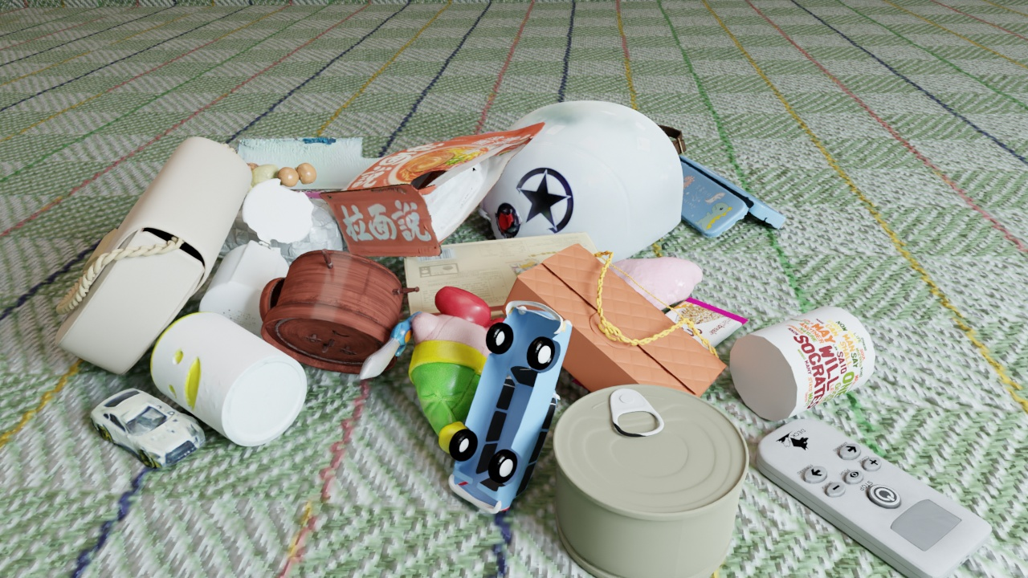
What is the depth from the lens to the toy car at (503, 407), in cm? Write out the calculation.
Edges: (543, 304), (476, 506)
True size across the line of sight ~ 15.8 cm
Apparent size = sqrt((543 - 476)**2 + (506 - 304)**2) = 213 px
Focal length ~ 740 px
Distance from the camera = focal length * true size / apparent size = 740 * 15.8 / 213 = 54.9 cm
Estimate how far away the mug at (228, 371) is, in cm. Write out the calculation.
Edges: (162, 332), (294, 420)
True size across the line of sight ~ 13.3 cm
Apparent size = sqrt((294 - 162)**2 + (420 - 332)**2) = 159 px
Distance from the camera = focal length * true size / apparent size = 740 * 13.3 / 159 = 61.9 cm
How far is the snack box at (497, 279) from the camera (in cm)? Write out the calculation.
Edges: (404, 267), (596, 250)
True size across the line of sight ~ 19.8 cm
Apparent size = sqrt((596 - 404)**2 + (267 - 250)**2) = 193 px
Distance from the camera = focal length * true size / apparent size = 740 * 19.8 / 193 = 75.9 cm
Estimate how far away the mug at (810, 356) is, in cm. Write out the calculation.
Edges: (735, 388), (869, 334)
True size across the line of sight ~ 12.5 cm
Apparent size = sqrt((869 - 735)**2 + (388 - 334)**2) = 144 px
Distance from the camera = focal length * true size / apparent size = 740 * 12.5 / 144 = 64.2 cm
